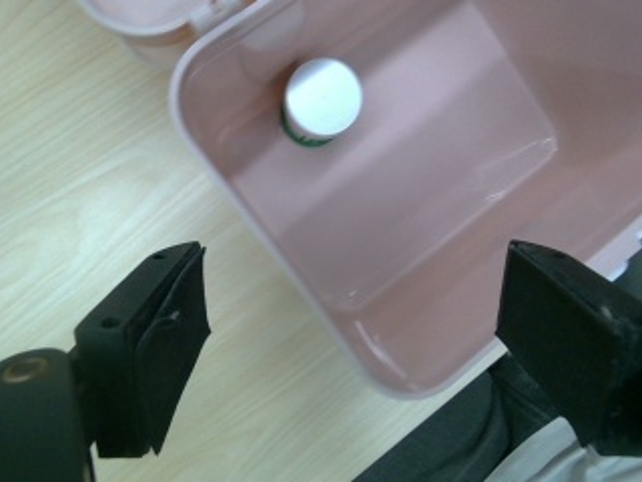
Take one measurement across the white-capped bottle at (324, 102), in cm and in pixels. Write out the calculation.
Physical span ≈ 4.2 cm
Opposite edges: (283, 102), (362, 102)
Span in the image = 362 - 283 = 79 px
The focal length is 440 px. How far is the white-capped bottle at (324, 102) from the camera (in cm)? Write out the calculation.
Depth = focal length * physical span / span in the image = 440 * 4.2 / 79 = 23.4 cm
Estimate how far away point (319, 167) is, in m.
0.286
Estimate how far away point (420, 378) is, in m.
0.181
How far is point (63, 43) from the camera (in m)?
0.259
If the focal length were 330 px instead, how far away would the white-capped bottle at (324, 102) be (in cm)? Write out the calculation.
Depth = focal length * physical span / span in the image = 330 * 4.2 / 79 = 17.5 cm
